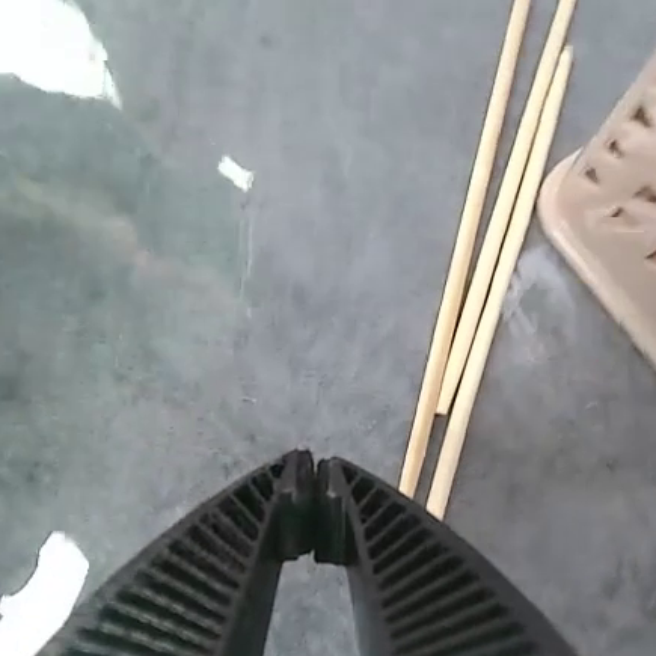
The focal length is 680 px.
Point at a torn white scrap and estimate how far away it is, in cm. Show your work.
Pixel: (228, 166)
Edge pixels: (220, 163), (251, 184)
Apparent span = √((251 − 220)² + (184 − 163)²) = 37 px
Real span ≈ 1.2 cm
Depth = focal length × real span ÷ apparent span = 680 × 1.2 ÷ 37 = 22.1 cm
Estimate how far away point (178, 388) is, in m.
0.211
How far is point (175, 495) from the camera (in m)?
0.205
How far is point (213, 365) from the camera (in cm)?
21.3
